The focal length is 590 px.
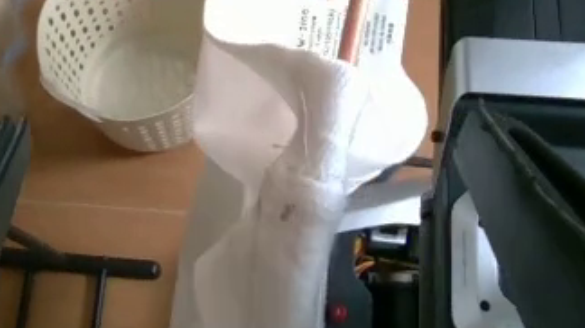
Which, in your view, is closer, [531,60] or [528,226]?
[528,226]

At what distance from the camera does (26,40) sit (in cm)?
135.1

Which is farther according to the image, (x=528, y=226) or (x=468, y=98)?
(x=468, y=98)

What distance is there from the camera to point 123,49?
132.7cm

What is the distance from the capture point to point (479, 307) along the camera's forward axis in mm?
457

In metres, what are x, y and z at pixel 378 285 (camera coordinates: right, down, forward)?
(0.145, 0.214, 1.071)

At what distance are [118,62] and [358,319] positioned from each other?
2.547ft

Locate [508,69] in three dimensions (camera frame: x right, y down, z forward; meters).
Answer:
(0.167, -0.075, 0.493)

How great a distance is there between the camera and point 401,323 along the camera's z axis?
3.427 feet

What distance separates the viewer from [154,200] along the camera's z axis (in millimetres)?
1290

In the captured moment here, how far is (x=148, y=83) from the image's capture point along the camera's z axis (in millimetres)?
1320

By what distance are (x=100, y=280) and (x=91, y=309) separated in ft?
0.211

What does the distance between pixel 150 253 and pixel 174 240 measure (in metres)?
0.059

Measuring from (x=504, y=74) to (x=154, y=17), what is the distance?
98.1cm

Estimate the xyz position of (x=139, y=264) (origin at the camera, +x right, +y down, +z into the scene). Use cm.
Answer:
(-33.2, 21.7, 124.1)

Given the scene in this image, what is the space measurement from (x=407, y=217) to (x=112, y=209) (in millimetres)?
633

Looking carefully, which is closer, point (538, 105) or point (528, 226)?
point (528, 226)

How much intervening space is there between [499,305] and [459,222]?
0.067 m

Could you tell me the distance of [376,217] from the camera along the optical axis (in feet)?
3.635

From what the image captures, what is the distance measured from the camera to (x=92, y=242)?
1.261 meters

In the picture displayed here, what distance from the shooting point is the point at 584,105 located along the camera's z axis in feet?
1.606
